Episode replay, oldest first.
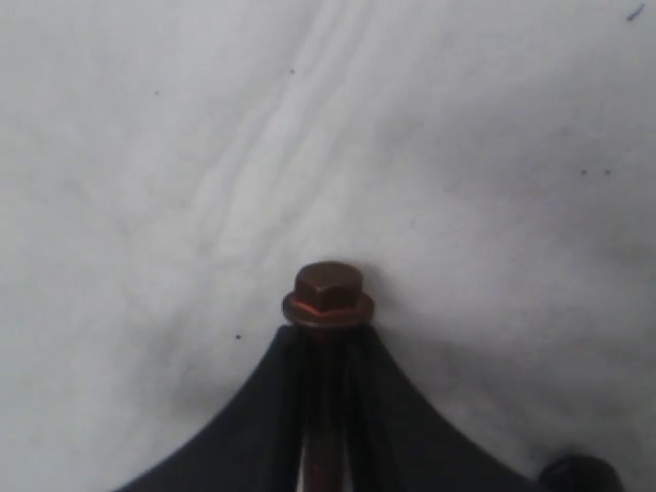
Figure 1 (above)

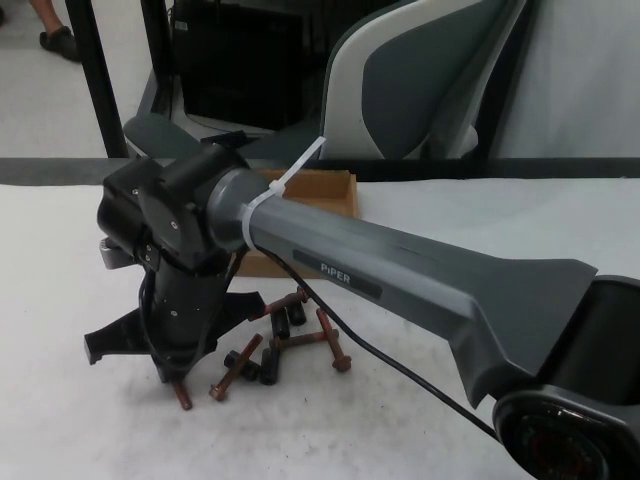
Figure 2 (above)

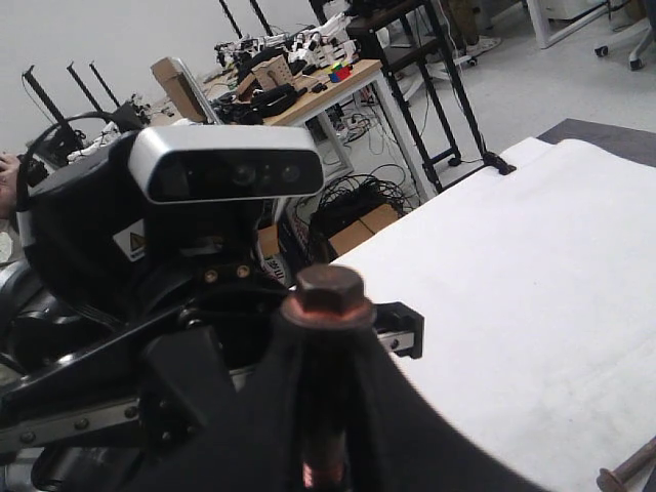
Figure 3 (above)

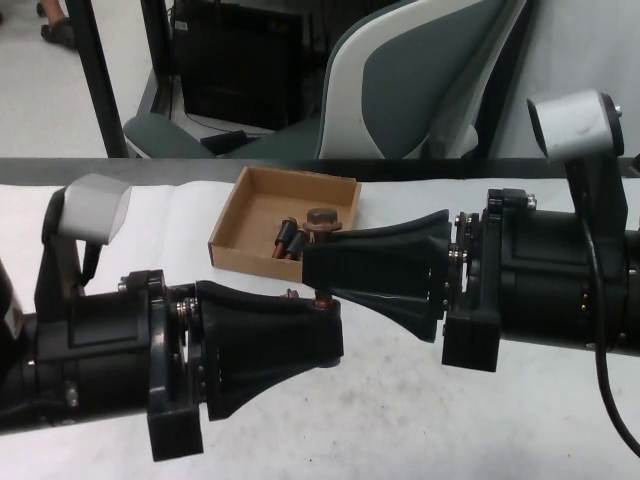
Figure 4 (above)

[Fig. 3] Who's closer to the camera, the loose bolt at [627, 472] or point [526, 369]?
The loose bolt at [627, 472]
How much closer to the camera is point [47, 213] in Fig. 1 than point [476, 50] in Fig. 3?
142.6 in
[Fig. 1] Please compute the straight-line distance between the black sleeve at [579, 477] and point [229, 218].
Approximately 3.8 in
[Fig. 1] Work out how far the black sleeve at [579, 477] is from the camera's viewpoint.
Approximately 4.3 in
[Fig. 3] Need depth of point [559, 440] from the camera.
Approximately 15.2 in
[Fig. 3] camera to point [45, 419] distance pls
Approximately 6.4 in
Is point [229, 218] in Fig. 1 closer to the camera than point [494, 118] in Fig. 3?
Yes
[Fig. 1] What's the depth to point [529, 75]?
Approximately 4.1 in
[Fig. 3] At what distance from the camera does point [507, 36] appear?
Approximately 149.9 in
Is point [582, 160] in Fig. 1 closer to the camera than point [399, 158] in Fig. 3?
Yes
